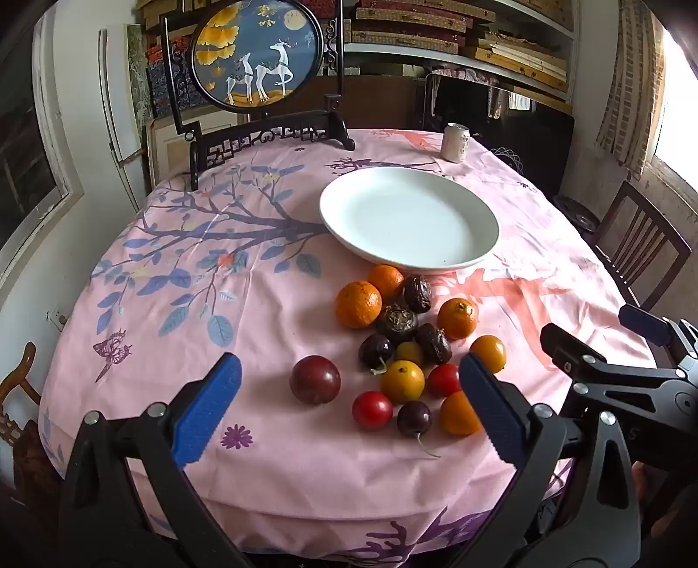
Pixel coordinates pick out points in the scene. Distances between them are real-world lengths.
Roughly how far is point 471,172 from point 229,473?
629 millimetres

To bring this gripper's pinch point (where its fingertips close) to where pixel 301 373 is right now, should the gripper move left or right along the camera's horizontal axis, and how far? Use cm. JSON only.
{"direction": "left", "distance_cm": 3.6}

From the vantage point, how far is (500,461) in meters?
0.153

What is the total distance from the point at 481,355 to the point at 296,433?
16.9 centimetres

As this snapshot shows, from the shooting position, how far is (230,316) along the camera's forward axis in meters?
0.261

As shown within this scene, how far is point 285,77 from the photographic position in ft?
1.545

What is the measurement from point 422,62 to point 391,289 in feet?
4.667

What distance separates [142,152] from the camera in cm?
106.9

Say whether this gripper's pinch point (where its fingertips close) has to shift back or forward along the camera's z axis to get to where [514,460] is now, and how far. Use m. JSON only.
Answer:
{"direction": "back", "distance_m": 0.074}

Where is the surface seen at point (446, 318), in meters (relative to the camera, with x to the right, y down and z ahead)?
(0.091, 0.038, 0.238)

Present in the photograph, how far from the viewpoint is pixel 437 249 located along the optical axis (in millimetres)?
333

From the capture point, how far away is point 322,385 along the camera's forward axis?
189 millimetres

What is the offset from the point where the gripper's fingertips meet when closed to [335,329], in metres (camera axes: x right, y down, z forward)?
(-0.013, 0.015, 0.126)

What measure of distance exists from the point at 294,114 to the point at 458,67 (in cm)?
111.5

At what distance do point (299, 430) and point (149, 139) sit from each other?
5.333 ft

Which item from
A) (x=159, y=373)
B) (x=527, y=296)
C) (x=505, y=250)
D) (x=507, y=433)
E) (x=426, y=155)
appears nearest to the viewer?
(x=507, y=433)

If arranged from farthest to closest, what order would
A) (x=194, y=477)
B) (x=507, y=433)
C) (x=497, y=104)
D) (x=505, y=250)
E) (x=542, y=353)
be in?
(x=497, y=104)
(x=505, y=250)
(x=542, y=353)
(x=194, y=477)
(x=507, y=433)

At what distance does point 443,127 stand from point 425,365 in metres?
1.265

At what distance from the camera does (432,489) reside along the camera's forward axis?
14.6cm

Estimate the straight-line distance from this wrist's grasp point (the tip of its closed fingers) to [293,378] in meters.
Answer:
0.085

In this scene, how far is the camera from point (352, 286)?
0.251 meters

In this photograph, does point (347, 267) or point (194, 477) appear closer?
point (194, 477)

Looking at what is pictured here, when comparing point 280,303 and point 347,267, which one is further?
point 347,267

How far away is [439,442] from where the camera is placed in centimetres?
17.5

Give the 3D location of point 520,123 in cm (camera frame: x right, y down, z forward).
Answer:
(90.7, -81.0, 103.2)

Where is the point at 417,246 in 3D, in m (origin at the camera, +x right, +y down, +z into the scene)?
(0.088, -0.039, 0.335)

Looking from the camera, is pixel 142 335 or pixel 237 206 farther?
pixel 237 206
